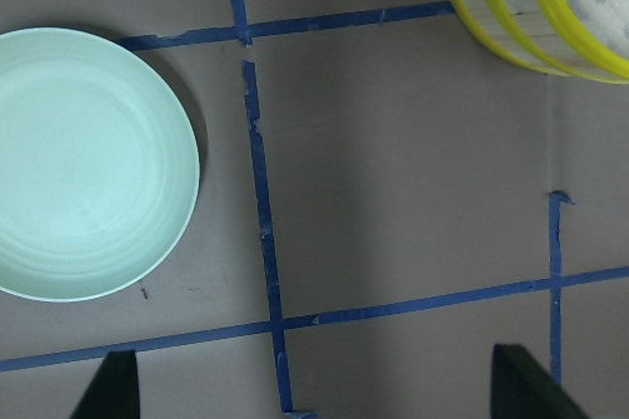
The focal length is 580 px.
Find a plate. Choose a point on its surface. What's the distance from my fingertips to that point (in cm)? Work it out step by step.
Where the fingertips would meet: at (310, 363), depth ≈ 16.0 cm
Plate: at (55, 154), depth ≈ 43.6 cm
Forward = object depth - fingertip depth = 43.6 - 16.0 = 27.6 cm
Right of the fingertips ≈ -17.2 cm
Down from the fingertips ≈ -5.7 cm
Total distance = √(forward² + right² + down²) = √(27.6² + (-17.2)² + (-5.7)²) = 33.0 cm
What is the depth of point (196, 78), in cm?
43.9
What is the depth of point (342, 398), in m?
0.505
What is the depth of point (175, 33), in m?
0.431
